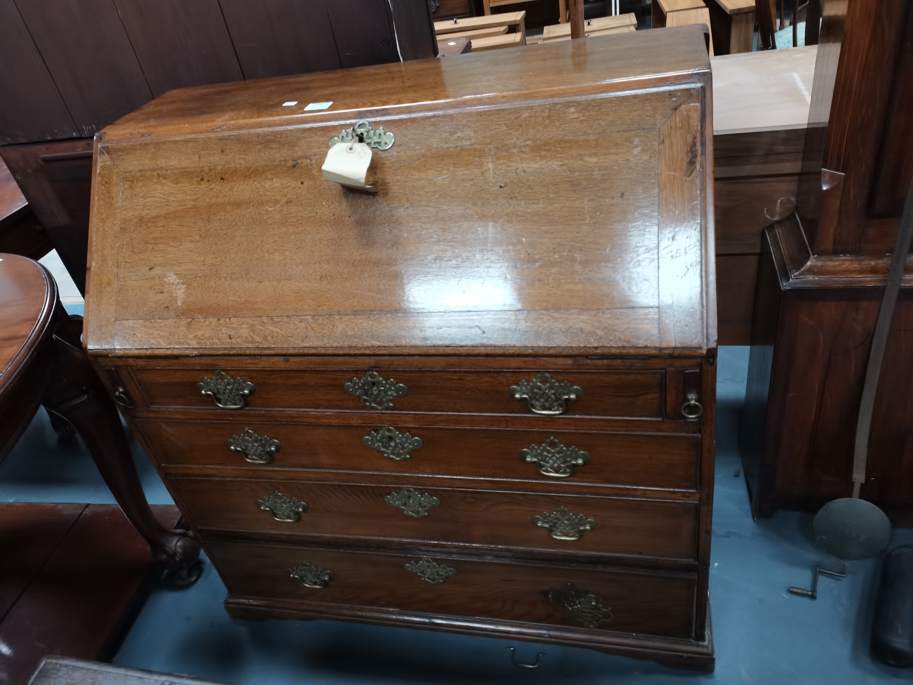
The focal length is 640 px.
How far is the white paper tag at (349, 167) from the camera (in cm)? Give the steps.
Edge pixels: (321, 167), (368, 166)
Actual size ≈ 8.2 cm
Size in pixels = √((368 − 321)² + (167 − 166)²) = 47 px
Distance = focal length × actual size ÷ size in pixels = 640 × 8.2 ÷ 47 = 111.7 cm
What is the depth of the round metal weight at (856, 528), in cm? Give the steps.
Edge pixels: (813, 528), (891, 528)
Actual size ≈ 18.1 cm
Size in pixels = 891 − 813 = 78 px
Distance = focal length × actual size ÷ size in pixels = 640 × 18.1 ÷ 78 = 148.5 cm
